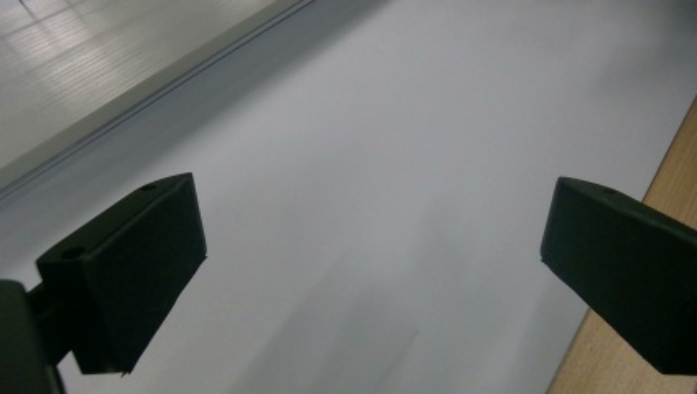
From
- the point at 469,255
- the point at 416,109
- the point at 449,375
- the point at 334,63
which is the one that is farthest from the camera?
the point at 334,63

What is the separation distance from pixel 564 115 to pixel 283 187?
15.7cm

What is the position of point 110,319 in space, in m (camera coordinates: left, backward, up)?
(0.043, -0.063, -0.022)

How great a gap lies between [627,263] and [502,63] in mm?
186

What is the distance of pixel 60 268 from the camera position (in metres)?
0.058

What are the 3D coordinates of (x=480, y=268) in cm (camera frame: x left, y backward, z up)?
(-5.4, -14.7, -2.9)

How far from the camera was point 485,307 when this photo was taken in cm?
13.8

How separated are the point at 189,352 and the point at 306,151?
4.10 inches

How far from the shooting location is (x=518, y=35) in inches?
9.31

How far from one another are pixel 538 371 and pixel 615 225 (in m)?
0.081

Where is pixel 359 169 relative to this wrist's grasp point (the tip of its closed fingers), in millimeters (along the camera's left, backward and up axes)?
(5, -66, 16)

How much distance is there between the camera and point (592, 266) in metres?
0.075

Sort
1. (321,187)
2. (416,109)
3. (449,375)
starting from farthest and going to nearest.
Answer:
(416,109) → (321,187) → (449,375)

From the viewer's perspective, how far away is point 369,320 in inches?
5.37

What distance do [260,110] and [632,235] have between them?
0.596ft

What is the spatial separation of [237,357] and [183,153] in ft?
0.363

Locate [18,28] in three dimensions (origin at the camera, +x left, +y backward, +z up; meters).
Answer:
(0.219, -0.236, 0.112)

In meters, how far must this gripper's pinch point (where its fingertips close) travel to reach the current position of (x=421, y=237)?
0.052

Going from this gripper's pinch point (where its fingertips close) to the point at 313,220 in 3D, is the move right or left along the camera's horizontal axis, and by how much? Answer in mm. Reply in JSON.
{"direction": "left", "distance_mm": 26}

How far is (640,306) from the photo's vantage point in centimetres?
6.4

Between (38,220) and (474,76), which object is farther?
(474,76)

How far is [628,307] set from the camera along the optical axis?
0.067m

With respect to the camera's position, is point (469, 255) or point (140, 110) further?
point (140, 110)

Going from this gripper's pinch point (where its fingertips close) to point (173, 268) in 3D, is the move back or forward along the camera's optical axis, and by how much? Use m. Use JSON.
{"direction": "back", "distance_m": 0.029}

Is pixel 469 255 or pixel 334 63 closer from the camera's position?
pixel 469 255

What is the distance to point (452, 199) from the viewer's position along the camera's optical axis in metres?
0.166

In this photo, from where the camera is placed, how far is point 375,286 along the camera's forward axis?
0.144 m
